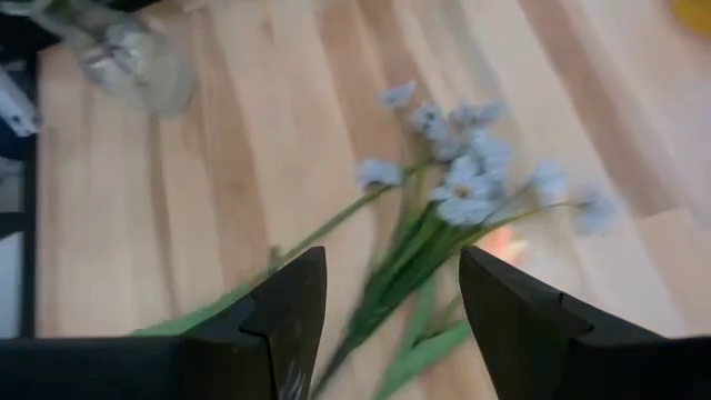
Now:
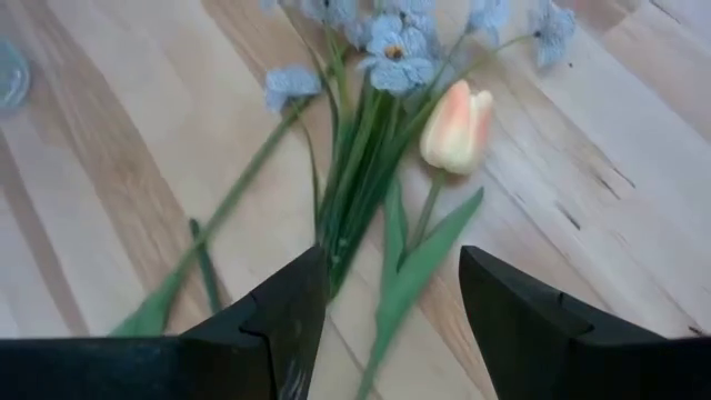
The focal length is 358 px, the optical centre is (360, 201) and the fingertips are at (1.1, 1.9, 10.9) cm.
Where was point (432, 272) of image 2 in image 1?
[436, 362]
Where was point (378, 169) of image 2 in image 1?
[421, 269]
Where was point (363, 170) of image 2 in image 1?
[411, 265]
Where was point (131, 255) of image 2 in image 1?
[221, 256]
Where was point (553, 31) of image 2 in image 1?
[598, 207]
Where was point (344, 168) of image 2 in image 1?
[399, 258]
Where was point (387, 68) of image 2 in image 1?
[452, 204]
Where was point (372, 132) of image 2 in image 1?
[427, 239]
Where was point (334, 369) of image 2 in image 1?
out of view
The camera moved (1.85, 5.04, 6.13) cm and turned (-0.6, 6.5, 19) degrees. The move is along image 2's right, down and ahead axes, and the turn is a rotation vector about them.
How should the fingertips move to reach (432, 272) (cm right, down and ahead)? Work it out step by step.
Match in image 1: (436, 362)
Lens distortion: small
Corrected for the turn = (436, 362) rotated by (0.6, -6.5, -19) degrees = (441, 328)
Parallax in y = 328 - 272 = 56 px
Pixels from centre = 328 - 201 = 127 px
Depth = (focal length * move down - pixels from centre * move ahead) / parallax = (358 * 5.04 - 127 * 6.13) / 56 = (1804.32 - 778.51) / 56 = 1025.81 / 56 = 18.3 cm
Right of the camera = (x - centre x) * depth / focal length = (432 - 360) * 18.3 / 358 = 3.7 cm
Down from the camera = (y - centre y) * depth / focal length = (272 - 201) * 18.3 / 358 = 3.6 cm
Offset = (right, down, depth) - fingertips = (3.7, 3.6, 18.3) - (1.1, 1.9, 10.9) = (2.6, 1.7, 7.4) cm
If I closed now, would that point be between the fingertips? no
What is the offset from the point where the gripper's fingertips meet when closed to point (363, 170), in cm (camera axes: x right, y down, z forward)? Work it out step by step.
Match in image 1: (411, 265)
Lens distortion: small
Corrected for the turn = (411, 265) rotated by (0.6, -6.5, -19) degrees = (388, 247)
Parallax in y = 247 - 170 = 77 px
Pixels from centre = 247 - 201 = 46 px
Depth = (focal length * move down - pixels from centre * move ahead) / parallax = (358 * 5.04 - 46 * 6.13) / 77 = (1804.32 - 281.98) / 77 = 1522.34 / 77 = 19.8 cm
Right of the camera = (x - centre x) * depth / focal length = (363 - 360) * 19.8 / 358 = 0.2 cm
Down from the camera = (y - centre y) * depth / focal length = (170 - 201) * 19.8 / 358 = -1.7 cm
Offset = (right, down, depth) - fingertips = (0.2, -1.7, 19.8) - (1.1, 1.9, 10.9) = (-0.9, -3.6, 8.9) cm
If I closed now, would that point be between the fingertips? no
